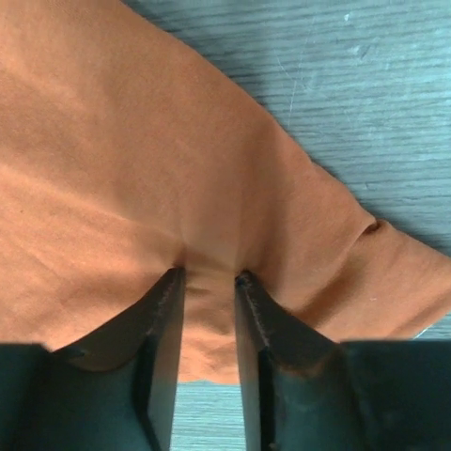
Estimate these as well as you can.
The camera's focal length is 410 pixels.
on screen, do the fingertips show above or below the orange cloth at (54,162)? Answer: below
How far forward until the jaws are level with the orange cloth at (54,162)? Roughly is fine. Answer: roughly 0.01 m
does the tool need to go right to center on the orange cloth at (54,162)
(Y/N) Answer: N
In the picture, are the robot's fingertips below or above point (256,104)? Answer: below
